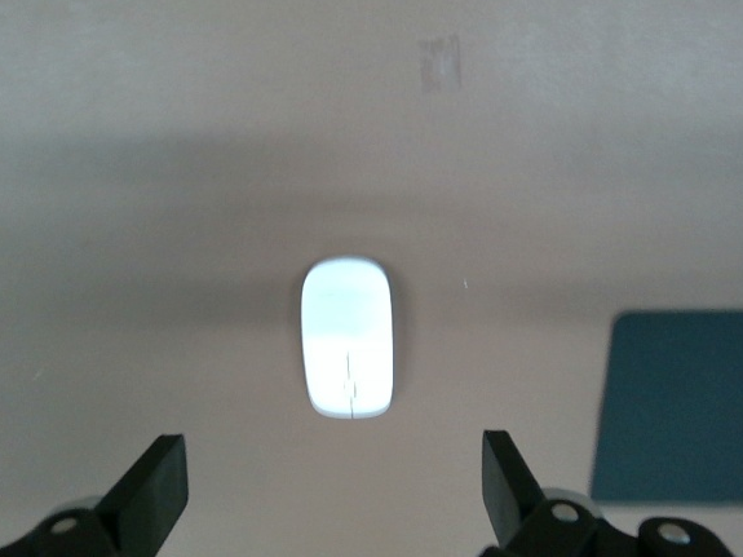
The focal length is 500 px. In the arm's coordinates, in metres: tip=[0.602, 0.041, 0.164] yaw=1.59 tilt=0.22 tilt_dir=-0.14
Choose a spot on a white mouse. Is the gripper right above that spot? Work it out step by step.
White mouse: pixel (345, 292)
Going straight down, the gripper lands at: (360, 273)
Offset right in the picture: about -0.009 m
Offset up in the picture: about -0.013 m
Picture right, in the arm's axes = (cos(yaw), sin(yaw)) = (cos(1.59), sin(1.59)) = (-0.019, 1.000)
Picture up, in the arm's axes = (-sin(yaw), cos(yaw)) = (-1.000, -0.019)
Move = offset right * picture right + offset up * picture up = -0.009 * (-0.019, 1.000) + (-0.013) * (-1.000, -0.019) = (0.013, -0.009) m
Target = tip + move = (0.602, 0.041) + (0.013, -0.009) = (0.615, 0.032) m
Distance to move = sqrt(0.013^2 + (-0.009)^2) = 0.016 m
Lined up (within 0.02 m)? 0.016 < 0.02, so yes
